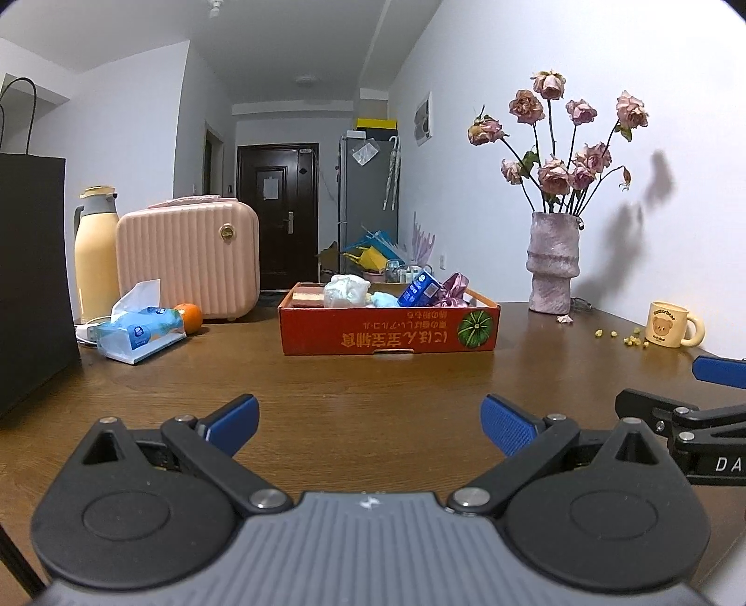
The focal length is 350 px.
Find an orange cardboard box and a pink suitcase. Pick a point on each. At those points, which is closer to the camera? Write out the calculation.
Orange cardboard box: pixel (350, 331), depth ≈ 49.7 cm
Pink suitcase: pixel (200, 243), depth ≈ 60.8 cm
Depths: 49.7 < 60.8
Answer: orange cardboard box
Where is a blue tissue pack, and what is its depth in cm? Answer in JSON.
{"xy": [135, 335], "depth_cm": 42.9}
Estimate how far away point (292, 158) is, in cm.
459.1
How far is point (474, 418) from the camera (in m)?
0.332
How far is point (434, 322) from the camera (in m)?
0.504
